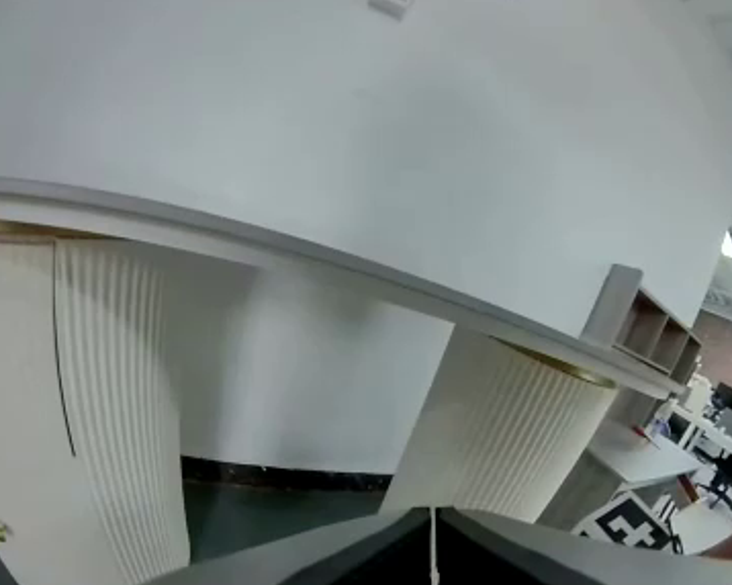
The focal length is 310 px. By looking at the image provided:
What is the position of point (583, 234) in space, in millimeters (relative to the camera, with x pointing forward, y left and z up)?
(802, -647, 206)

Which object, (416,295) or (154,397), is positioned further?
(154,397)

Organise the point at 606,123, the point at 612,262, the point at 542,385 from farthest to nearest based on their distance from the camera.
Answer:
1. the point at 612,262
2. the point at 606,123
3. the point at 542,385

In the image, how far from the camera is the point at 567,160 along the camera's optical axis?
738 mm

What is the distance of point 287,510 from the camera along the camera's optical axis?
0.762 meters

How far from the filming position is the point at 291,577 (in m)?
0.054

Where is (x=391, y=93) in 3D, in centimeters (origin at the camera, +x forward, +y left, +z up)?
(64.0, -4.0, 43.7)

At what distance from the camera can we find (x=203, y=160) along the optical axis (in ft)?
1.991

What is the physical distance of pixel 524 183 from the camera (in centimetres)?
73.8

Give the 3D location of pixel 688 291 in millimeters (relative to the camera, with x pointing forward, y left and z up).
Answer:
(961, -1450, 84)

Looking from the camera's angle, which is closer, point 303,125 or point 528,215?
point 303,125

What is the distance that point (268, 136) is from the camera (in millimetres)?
621

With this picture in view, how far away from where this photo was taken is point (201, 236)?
0.183 meters

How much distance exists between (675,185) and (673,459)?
1204mm

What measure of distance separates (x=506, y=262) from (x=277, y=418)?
0.749m

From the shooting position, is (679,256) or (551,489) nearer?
(551,489)

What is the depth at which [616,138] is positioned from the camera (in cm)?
74.2

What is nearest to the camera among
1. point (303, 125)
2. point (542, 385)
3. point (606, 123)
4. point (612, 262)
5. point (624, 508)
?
point (624, 508)

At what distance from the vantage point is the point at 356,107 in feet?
2.090

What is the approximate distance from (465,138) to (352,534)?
2.592 feet

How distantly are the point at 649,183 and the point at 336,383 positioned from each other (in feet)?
4.038

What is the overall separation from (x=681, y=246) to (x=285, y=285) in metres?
1.496

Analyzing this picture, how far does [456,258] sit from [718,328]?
5.180 meters
